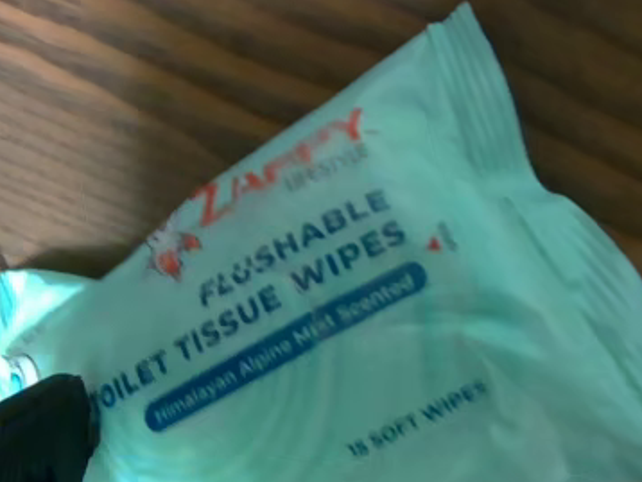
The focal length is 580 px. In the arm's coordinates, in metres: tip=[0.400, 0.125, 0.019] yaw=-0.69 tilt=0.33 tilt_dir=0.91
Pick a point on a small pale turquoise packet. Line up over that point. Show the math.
Small pale turquoise packet: pixel (370, 350)
Where the gripper would land: (366, 411)
Offset right in the image ≈ 0.000 m
Offset up in the image ≈ 0.012 m
Image right, in the arm's axes = (cos(yaw), sin(yaw)) = (cos(-0.69), sin(-0.69)) = (0.771, -0.637)
Image up, in the arm's axes = (-sin(yaw), cos(yaw)) = (0.637, 0.771)
Move = offset right × image right + offset up × image up = 0.000 × (0.771, -0.637) + 0.012 × (0.637, 0.771) = (0.008, 0.009) m
New position = tip + move = (0.400, 0.125) + (0.008, 0.009) = (0.408, 0.134) m
Length of the move = √(0.008² + 0.009²) = 0.012 m
Lined up to begin with (within 0.02 m)? 0.012 < 0.02, so yes
